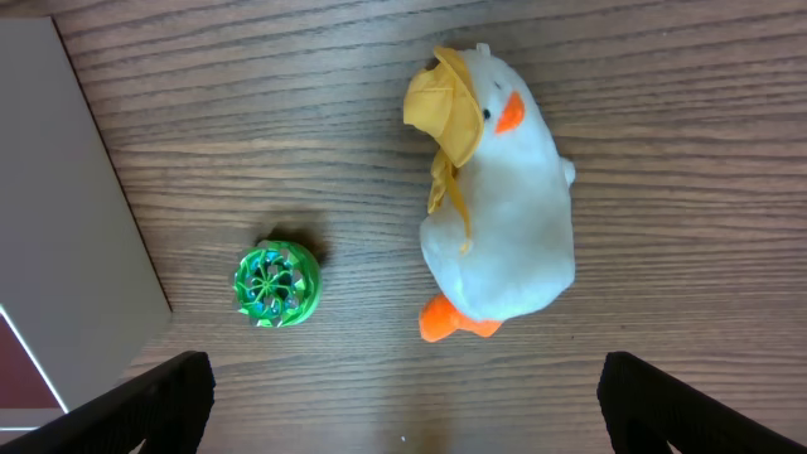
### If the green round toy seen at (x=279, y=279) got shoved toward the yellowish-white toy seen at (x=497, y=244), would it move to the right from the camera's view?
yes

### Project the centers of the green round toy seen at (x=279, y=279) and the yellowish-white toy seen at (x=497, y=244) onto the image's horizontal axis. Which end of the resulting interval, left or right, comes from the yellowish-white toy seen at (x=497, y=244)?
right

